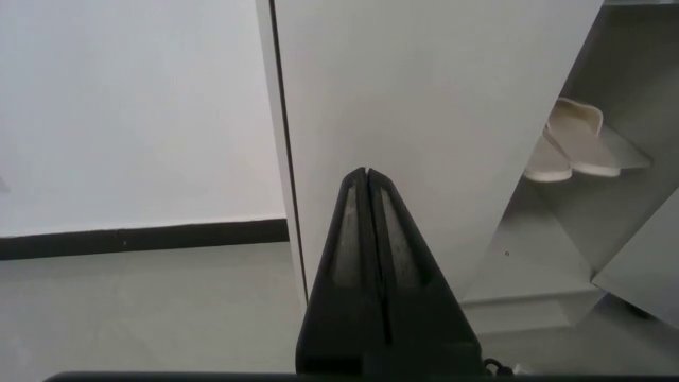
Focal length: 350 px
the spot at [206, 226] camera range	670 millimeters.
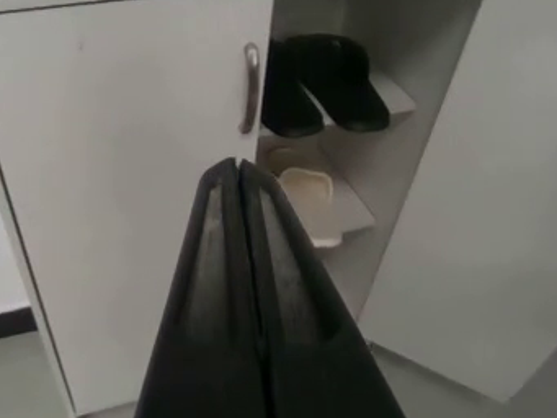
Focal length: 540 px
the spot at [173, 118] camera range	416 millimeters.
